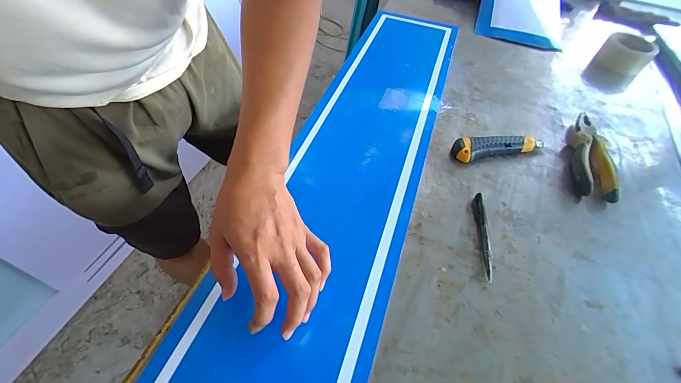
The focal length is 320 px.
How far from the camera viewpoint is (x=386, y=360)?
320mm

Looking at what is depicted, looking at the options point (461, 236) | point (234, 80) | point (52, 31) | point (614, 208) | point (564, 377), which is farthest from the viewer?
point (234, 80)

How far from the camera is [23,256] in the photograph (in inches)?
36.84

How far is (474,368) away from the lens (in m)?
0.319

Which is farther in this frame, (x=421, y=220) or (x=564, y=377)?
(x=421, y=220)

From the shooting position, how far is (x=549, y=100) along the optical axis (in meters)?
0.600

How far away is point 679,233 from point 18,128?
0.866m

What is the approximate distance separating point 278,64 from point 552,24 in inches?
30.73

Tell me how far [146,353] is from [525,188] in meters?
0.516

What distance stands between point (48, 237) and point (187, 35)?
0.931 meters

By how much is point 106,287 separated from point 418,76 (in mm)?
1181

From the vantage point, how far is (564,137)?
54.7 centimetres

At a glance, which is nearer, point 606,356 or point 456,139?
point 606,356

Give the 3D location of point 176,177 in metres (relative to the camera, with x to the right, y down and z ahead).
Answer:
(-0.296, -0.025, 0.574)

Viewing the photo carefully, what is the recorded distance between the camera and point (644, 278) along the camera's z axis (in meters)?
0.393

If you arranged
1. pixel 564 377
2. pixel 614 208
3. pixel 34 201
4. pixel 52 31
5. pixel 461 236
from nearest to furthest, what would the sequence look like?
pixel 52 31
pixel 564 377
pixel 461 236
pixel 614 208
pixel 34 201

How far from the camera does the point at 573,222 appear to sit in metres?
0.443

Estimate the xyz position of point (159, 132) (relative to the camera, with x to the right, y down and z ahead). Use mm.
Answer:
(-276, -90, 485)

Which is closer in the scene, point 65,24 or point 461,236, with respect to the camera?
point 65,24

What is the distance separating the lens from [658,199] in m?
0.475

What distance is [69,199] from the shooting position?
1.493ft

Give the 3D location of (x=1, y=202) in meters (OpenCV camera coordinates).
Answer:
(-0.937, 0.030, 0.880)

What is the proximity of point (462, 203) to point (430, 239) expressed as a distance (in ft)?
0.275
